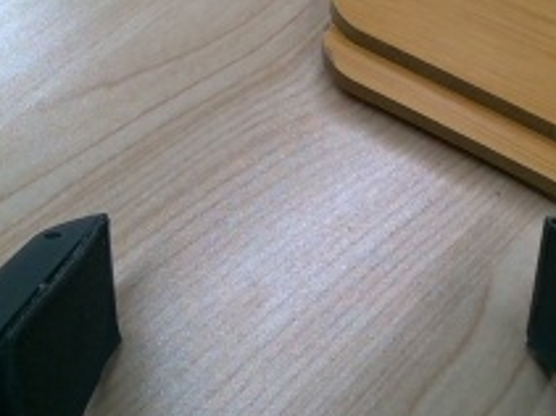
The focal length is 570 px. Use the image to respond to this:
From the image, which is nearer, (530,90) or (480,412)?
(480,412)

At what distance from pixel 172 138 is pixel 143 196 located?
0.015 m

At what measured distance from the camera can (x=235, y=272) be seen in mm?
108

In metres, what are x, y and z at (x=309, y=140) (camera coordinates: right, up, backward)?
(0.007, 0.014, -0.123)

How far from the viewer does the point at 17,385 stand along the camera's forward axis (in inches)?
2.40

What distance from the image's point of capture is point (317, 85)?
130 millimetres

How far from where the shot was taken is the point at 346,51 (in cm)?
12.8

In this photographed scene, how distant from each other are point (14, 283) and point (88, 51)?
3.23 inches

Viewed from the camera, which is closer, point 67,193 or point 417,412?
point 417,412

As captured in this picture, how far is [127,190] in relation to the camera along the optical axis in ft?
0.383

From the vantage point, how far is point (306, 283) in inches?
4.21

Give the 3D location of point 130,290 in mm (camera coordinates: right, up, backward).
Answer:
(-27, -15, -106)

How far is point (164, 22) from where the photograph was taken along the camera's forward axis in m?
0.140

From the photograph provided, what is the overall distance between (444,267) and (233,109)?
0.184 feet

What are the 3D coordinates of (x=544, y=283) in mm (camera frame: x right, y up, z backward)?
(40, -11, -87)

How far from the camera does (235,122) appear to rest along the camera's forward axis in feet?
0.411

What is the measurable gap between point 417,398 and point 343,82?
0.068 m

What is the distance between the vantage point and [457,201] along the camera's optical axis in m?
0.116

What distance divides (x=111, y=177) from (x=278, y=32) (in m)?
0.054

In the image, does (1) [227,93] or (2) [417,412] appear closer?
(2) [417,412]
